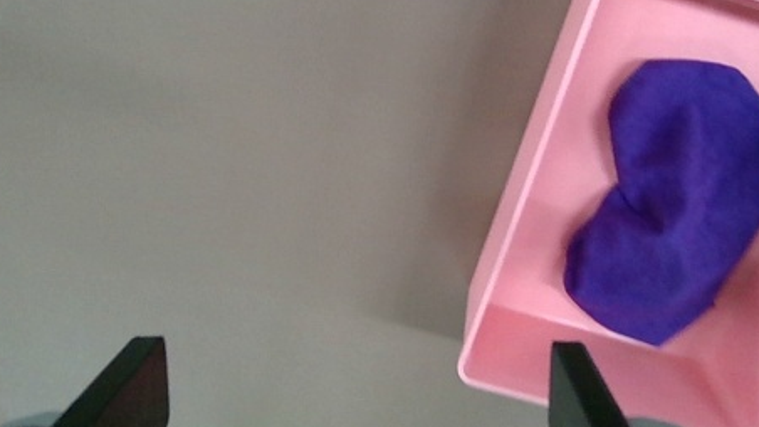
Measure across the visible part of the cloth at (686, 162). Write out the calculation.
Physical size ≈ 22.9 cm
Opposite edges: (598, 322), (737, 71)
Apparent size = √((737 − 598)² + (322 − 71)²) = 287 px
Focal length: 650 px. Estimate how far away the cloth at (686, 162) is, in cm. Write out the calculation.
Depth = focal length × physical size / apparent size = 650 × 22.9 / 287 = 51.9 cm
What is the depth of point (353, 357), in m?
0.589
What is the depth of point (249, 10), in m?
0.497
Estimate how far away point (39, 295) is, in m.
0.589
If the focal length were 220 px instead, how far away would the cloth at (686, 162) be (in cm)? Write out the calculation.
Depth = focal length × physical size / apparent size = 220 × 22.9 / 287 = 17.6 cm
